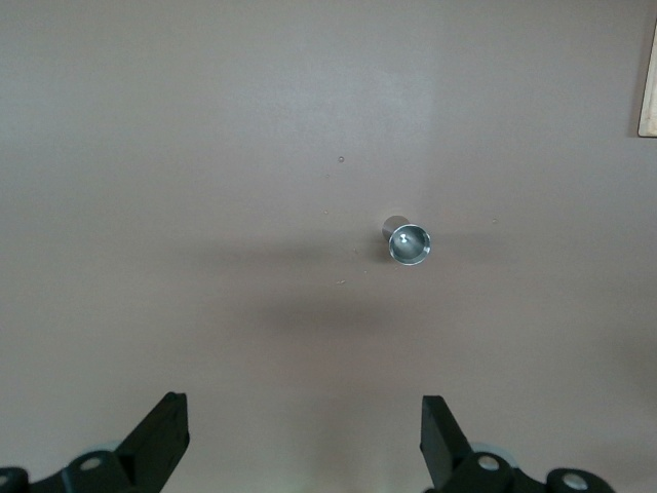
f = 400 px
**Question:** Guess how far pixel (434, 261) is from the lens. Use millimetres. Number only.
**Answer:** 577

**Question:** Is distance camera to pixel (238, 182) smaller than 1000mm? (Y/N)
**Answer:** Y

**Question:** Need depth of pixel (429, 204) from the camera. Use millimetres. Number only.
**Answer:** 559

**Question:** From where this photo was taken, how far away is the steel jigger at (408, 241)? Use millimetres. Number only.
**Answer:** 477

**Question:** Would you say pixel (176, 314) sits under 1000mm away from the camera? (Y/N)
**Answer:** Y

